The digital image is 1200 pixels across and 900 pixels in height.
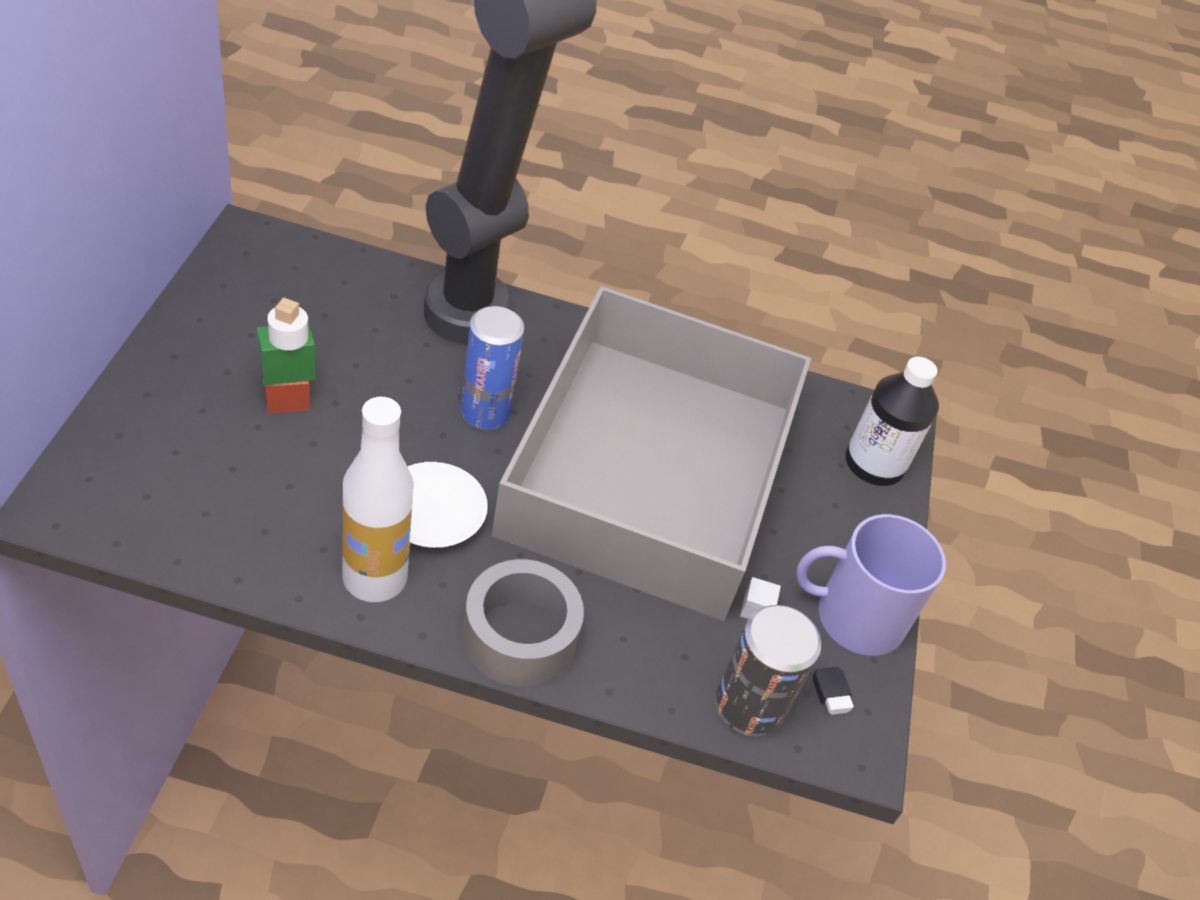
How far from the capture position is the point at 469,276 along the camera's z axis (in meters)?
1.345

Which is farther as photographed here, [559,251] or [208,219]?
[559,251]

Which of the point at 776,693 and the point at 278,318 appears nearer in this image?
the point at 776,693

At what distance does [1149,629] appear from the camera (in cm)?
238.1

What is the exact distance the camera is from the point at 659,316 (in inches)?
53.96

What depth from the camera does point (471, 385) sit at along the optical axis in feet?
4.192

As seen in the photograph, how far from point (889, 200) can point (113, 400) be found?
2.310 m

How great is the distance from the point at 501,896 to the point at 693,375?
90.0 cm

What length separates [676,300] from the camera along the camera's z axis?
277.8cm

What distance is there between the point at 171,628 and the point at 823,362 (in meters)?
1.527

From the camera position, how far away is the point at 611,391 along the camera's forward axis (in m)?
1.383

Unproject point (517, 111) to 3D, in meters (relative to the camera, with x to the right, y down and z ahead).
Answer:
(-0.077, -0.314, 1.168)

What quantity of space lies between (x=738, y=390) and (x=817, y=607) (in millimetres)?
286

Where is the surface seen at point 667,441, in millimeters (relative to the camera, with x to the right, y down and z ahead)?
(72, -9, 1348)

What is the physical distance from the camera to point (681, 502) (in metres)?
1.296

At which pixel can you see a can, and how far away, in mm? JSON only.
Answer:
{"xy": [491, 367], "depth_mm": 1247}

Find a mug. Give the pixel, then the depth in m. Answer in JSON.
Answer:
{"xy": [868, 601], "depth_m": 1.156}

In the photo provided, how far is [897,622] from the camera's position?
117.0 centimetres

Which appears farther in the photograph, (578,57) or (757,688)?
(578,57)
